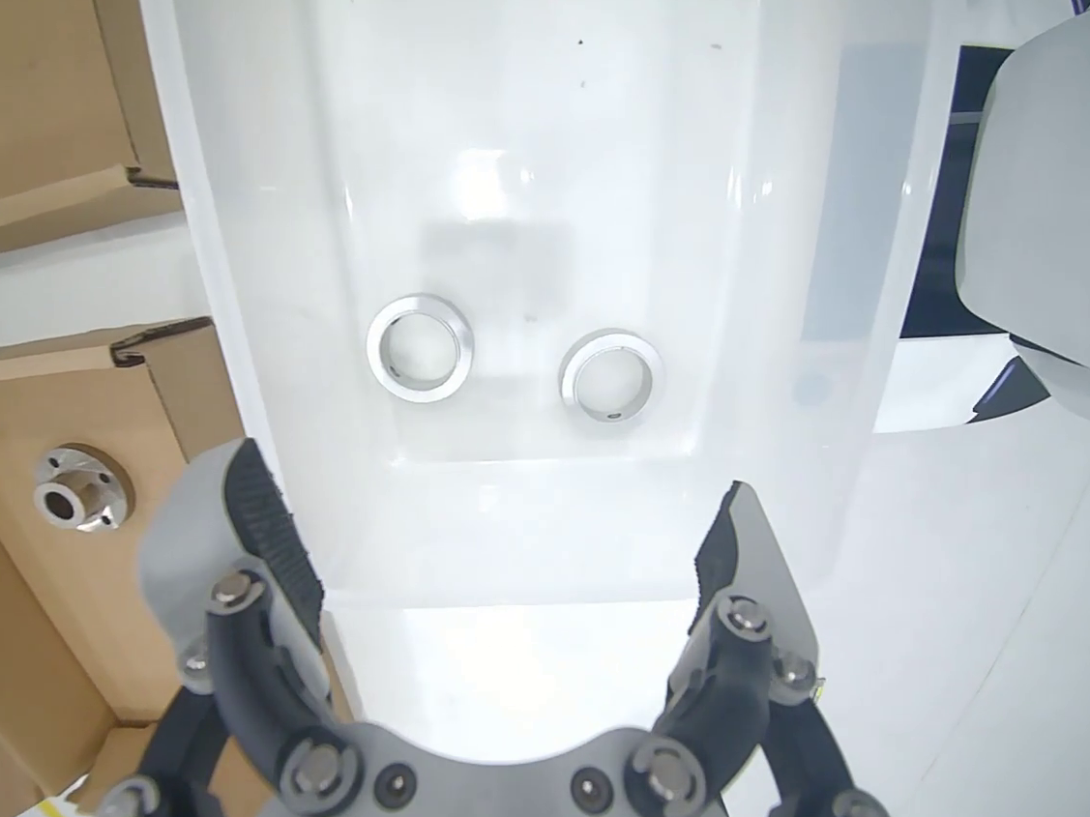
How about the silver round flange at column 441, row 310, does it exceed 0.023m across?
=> yep
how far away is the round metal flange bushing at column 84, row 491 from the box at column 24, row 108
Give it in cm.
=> 18.6cm
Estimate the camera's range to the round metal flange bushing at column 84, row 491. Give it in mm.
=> 247mm
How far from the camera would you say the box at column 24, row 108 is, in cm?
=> 18.1cm
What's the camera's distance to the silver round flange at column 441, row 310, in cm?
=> 20.5cm
